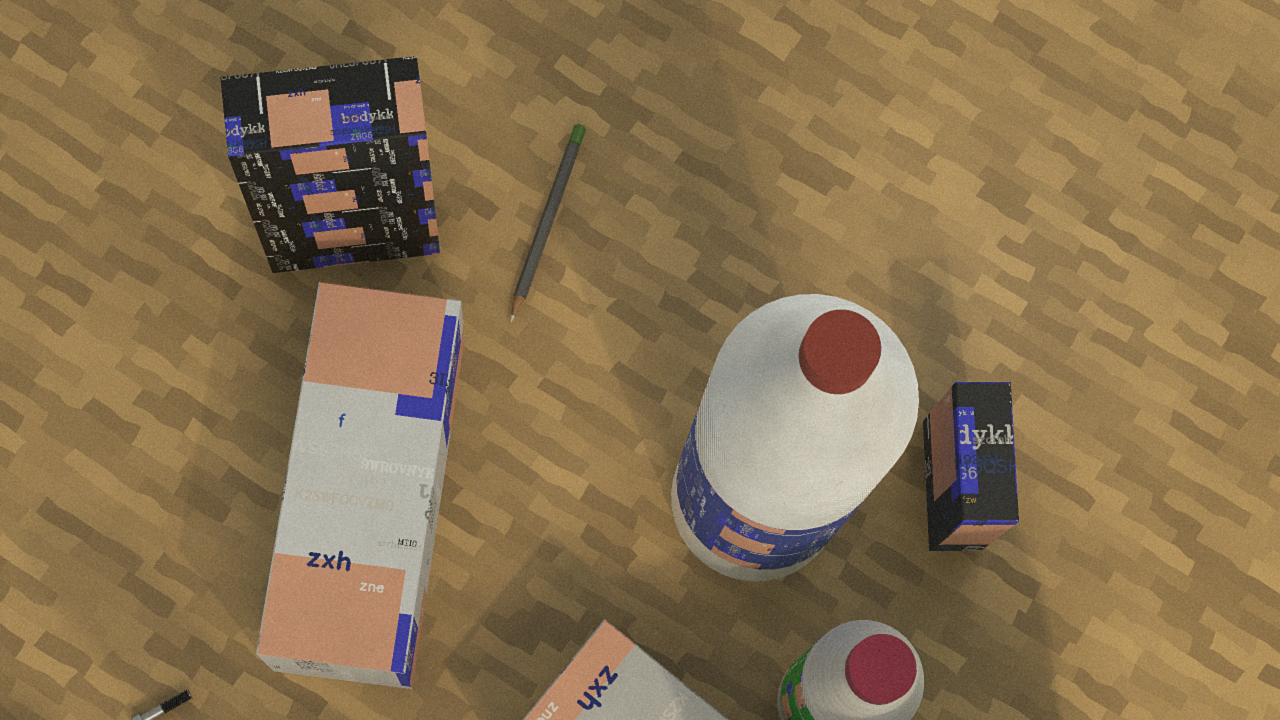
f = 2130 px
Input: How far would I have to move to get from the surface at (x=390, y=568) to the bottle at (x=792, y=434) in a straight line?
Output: ~10.0 in
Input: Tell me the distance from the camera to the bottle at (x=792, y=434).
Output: ~33.7 in
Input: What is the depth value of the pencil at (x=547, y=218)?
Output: ~45.0 in
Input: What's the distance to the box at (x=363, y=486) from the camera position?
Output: ~40.6 in
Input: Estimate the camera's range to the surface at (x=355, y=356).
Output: ~41.2 in
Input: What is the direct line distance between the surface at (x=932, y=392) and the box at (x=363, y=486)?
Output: ~12.3 in
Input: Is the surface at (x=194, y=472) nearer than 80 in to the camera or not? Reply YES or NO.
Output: YES
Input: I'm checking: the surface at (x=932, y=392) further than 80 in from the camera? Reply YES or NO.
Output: NO
